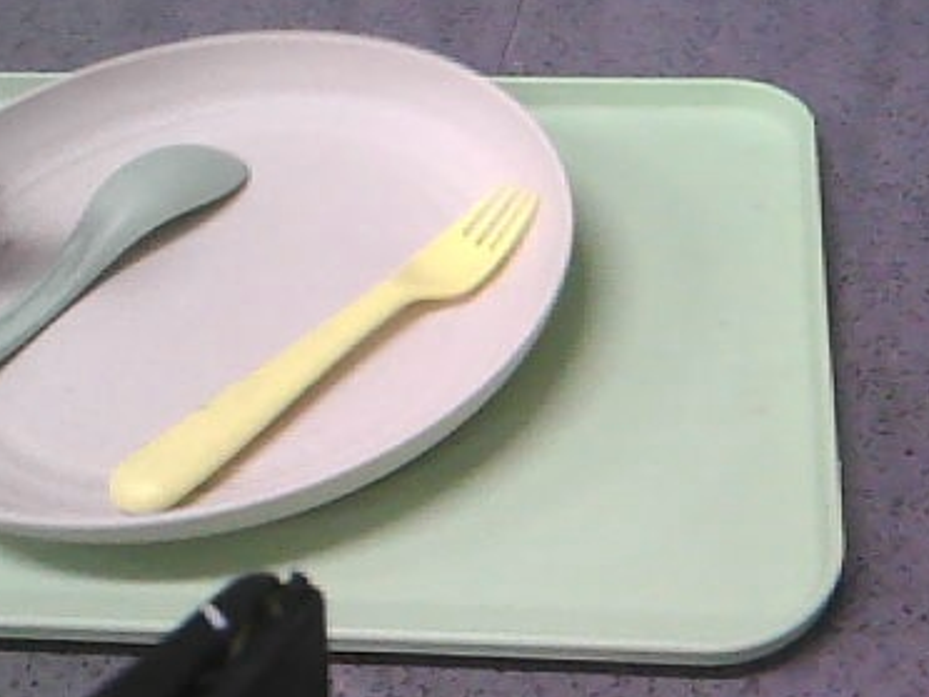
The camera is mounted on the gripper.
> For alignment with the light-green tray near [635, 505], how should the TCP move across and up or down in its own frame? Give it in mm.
3 mm left, 96 mm down
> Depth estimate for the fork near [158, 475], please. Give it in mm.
338 mm
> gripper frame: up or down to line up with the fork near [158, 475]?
down
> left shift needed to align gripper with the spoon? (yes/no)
yes
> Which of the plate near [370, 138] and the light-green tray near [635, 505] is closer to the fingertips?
the light-green tray
